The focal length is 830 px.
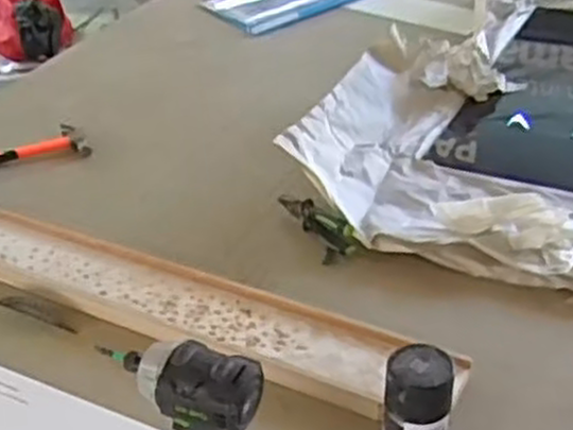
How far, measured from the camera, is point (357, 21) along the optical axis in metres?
1.72

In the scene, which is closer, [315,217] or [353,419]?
[353,419]

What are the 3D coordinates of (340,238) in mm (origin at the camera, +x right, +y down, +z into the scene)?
(72, 33, 1123)

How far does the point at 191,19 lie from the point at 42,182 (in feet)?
1.94

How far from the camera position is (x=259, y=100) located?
147.0cm

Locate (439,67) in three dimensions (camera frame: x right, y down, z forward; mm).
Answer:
(264, -251, 1491)

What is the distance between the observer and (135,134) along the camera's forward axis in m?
1.42

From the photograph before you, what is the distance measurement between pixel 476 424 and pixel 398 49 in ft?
2.48

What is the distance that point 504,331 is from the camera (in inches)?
40.64

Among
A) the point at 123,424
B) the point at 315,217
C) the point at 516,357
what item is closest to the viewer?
the point at 123,424

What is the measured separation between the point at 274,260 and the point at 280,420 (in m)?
0.29

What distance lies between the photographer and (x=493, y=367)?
3.312ft

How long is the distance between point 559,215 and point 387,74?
0.46 metres

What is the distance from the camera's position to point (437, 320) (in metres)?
1.06

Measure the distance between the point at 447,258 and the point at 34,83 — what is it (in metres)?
0.87

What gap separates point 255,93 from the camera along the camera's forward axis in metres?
1.49

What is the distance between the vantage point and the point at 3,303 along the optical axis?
1086 millimetres

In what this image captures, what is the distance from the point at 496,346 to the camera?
1.02m

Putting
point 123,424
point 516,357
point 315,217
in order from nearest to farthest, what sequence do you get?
point 123,424 < point 516,357 < point 315,217

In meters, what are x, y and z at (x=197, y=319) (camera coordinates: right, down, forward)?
(-0.111, 0.130, 1.027)

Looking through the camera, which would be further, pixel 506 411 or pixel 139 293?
pixel 139 293

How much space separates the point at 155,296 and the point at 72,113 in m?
0.53
